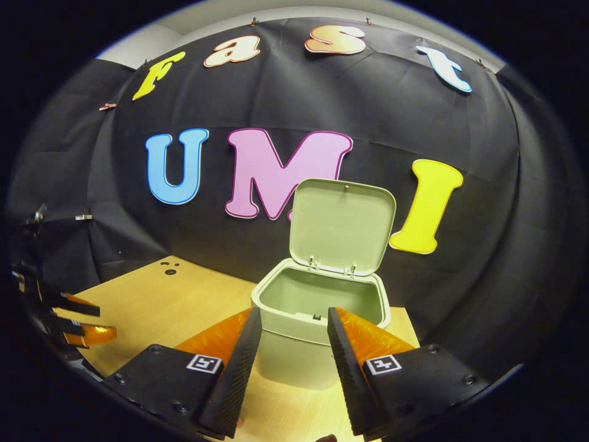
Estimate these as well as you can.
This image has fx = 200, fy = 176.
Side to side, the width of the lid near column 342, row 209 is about 0.19 meters.
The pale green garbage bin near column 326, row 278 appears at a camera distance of 0.39 meters.
